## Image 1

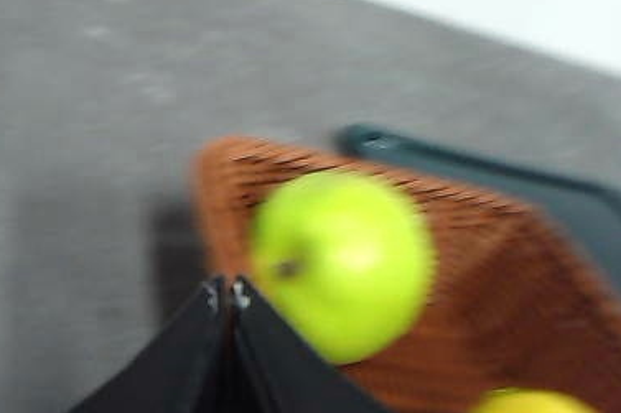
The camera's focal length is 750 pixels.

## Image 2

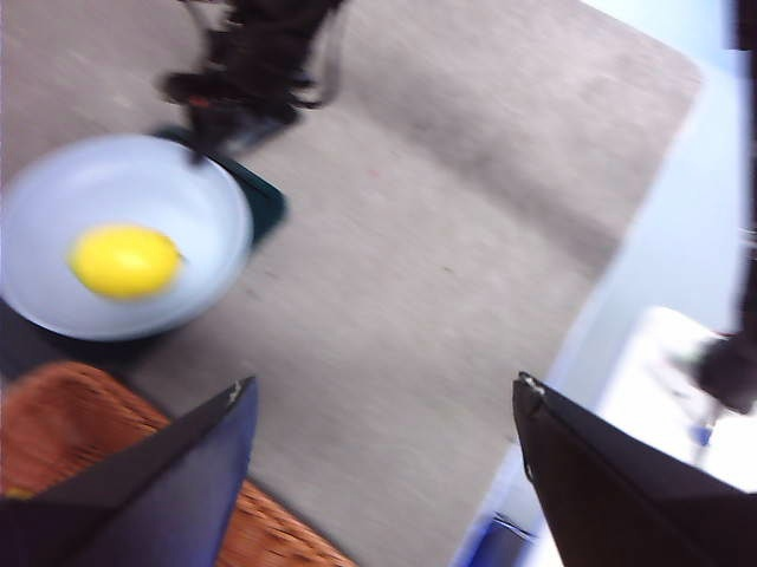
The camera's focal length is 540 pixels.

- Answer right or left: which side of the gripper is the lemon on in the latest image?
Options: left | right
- left
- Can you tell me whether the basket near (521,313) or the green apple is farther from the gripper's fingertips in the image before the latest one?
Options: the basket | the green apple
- the basket
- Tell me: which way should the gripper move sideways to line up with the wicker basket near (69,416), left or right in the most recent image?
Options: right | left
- left
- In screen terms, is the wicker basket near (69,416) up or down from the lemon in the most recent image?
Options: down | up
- down
